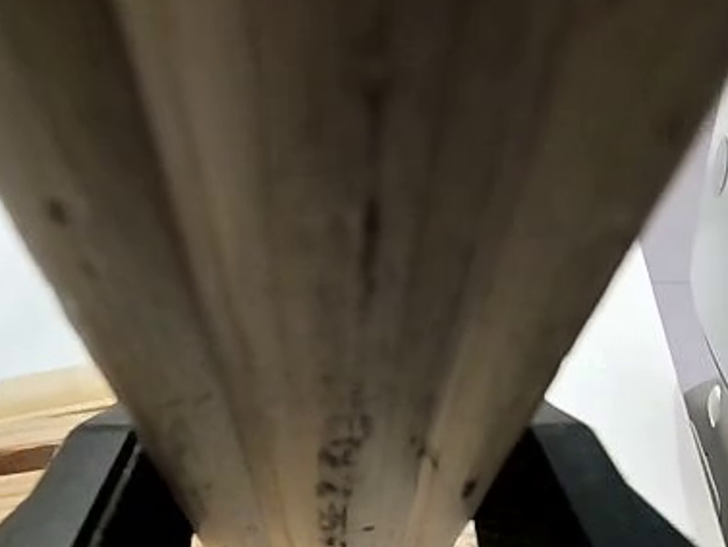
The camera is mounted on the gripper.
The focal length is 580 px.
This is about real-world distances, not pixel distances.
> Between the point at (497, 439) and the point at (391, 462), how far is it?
12 mm
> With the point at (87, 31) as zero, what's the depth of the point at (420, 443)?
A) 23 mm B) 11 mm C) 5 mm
A
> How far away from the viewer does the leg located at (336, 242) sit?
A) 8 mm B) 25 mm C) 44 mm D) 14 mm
C
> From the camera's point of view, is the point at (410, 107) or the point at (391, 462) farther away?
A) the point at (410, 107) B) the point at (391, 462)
B
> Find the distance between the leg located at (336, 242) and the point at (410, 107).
11 mm
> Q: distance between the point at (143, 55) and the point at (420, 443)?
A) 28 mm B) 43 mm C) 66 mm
B
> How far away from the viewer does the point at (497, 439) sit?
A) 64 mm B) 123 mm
A
